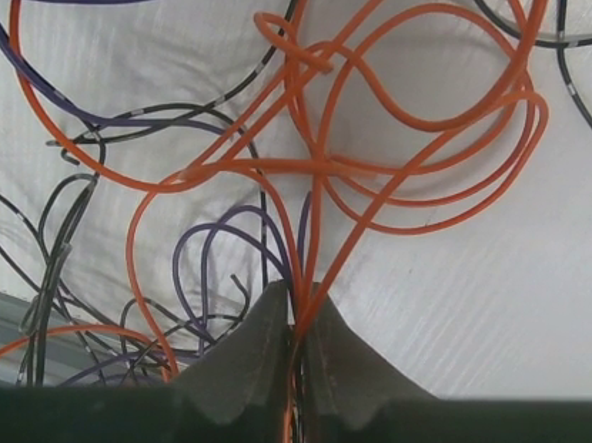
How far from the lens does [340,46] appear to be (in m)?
0.14

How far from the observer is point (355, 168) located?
16.2 centimetres

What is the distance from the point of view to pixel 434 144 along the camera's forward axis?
0.15m

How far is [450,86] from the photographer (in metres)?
0.15

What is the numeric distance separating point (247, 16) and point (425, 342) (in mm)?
125

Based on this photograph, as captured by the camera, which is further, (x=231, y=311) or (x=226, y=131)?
(x=231, y=311)

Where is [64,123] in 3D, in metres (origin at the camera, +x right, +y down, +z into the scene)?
(-0.069, -0.030, 0.167)

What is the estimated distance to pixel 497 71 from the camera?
5.74 inches

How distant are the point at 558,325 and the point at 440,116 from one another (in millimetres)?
89

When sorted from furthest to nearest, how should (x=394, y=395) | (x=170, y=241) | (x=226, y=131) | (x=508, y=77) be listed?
(x=170, y=241), (x=226, y=131), (x=508, y=77), (x=394, y=395)

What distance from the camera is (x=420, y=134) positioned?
0.16 metres

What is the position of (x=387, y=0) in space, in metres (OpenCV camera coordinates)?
(0.023, -0.056, 0.140)

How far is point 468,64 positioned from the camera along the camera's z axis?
14.6cm

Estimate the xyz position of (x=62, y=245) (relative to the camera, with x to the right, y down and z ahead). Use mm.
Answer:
(-79, 8, 187)

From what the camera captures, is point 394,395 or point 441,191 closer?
point 394,395

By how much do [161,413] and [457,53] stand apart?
0.13 metres

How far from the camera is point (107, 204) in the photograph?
18.2cm

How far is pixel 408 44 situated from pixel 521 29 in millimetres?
27

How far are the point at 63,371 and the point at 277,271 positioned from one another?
0.11m

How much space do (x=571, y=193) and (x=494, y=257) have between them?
0.098 feet

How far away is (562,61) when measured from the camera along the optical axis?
14.3 cm

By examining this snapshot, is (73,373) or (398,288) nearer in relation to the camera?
(398,288)

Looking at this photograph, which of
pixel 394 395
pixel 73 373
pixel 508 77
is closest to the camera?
pixel 394 395
